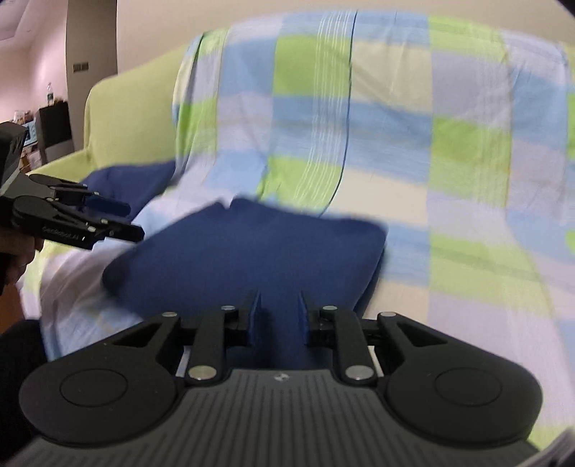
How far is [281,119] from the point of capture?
547 mm

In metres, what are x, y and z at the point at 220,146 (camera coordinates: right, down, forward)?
(-0.173, -0.236, 0.622)

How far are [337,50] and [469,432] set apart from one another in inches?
24.29

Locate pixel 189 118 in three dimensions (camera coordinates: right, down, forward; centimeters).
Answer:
(-27.1, -33.2, 63.3)

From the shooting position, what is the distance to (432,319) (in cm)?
22.6

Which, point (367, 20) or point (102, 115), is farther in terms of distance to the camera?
point (102, 115)

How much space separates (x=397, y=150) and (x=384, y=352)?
464 mm

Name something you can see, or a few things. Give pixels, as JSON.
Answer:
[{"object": "garment", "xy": [252, 252]}]

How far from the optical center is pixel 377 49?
42.5cm

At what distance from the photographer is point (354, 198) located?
0.470 metres

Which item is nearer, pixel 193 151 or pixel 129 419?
pixel 129 419

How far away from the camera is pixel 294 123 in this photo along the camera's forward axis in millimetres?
538

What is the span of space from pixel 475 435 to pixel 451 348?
3.2 cm

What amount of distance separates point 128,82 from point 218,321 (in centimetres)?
106.9

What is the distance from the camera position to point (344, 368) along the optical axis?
6.2 centimetres

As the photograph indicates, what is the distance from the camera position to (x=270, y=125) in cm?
56.1

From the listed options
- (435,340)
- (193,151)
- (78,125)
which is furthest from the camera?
(78,125)

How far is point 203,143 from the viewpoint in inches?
24.90
